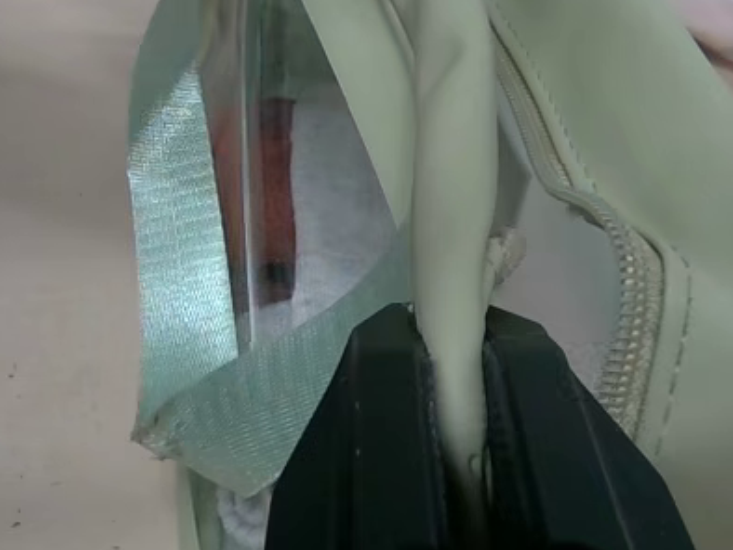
What's the distance to the surface at <644, 465> from the camera position?
6.6 centimeters

Camera-to-surface at <542, 238> range?
11.1 centimeters

What depth would a depth sensor at the camera report for the surface at <534, 218>?
11.4 centimeters

